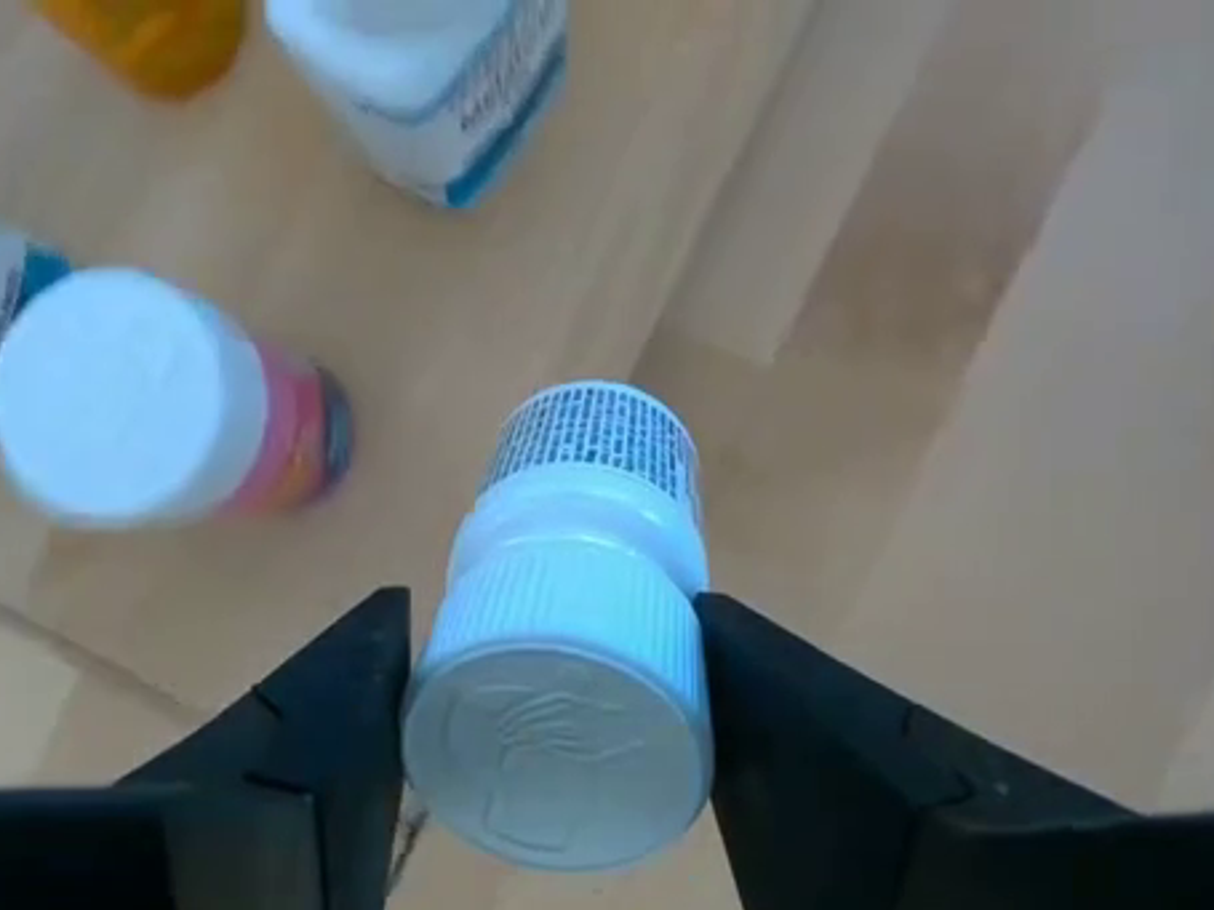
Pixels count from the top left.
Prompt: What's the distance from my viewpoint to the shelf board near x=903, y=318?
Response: 23.5cm

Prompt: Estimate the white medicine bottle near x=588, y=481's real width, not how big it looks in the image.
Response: 3.0cm

